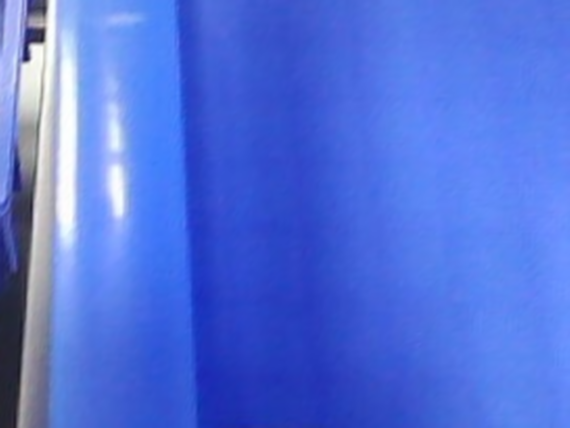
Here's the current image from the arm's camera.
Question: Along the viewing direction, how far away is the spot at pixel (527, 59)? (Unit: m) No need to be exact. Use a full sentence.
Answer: In camera coordinates, the spot at pixel (527, 59) has a depth of 0.34 m.

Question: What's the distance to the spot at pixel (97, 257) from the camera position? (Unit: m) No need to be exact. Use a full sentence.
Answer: From the viewpoint of this photo, the spot at pixel (97, 257) is 0.11 m away.

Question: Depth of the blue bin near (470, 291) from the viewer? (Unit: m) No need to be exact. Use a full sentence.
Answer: The camera's distance to the blue bin near (470, 291) comes out to 0.30 m.

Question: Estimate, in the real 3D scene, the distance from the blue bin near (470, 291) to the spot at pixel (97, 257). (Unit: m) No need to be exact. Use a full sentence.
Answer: A string stretched from the blue bin near (470, 291) to the spot at pixel (97, 257) would measure 0.21 m.

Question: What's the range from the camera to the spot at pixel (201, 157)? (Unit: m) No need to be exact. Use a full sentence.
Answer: The spot at pixel (201, 157) has a depth from the camera of 0.31 m.

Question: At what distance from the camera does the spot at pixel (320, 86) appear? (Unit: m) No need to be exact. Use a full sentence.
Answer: By my estimate, the spot at pixel (320, 86) is 0.32 m from the camera.

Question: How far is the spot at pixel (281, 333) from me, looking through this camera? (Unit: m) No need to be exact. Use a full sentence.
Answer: The camera is separated from the spot at pixel (281, 333) by 0.29 m.

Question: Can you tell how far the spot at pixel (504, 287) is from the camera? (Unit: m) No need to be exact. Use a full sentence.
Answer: The scene depth at the spot at pixel (504, 287) is 0.30 m.

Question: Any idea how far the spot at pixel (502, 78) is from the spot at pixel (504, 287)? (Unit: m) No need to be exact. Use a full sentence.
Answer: In the real scene, the spot at pixel (502, 78) and the spot at pixel (504, 287) are separated by 0.07 m, point to point.

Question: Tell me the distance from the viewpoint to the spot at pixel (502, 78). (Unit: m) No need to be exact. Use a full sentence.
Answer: The photo places the spot at pixel (502, 78) at a depth of 0.33 m.

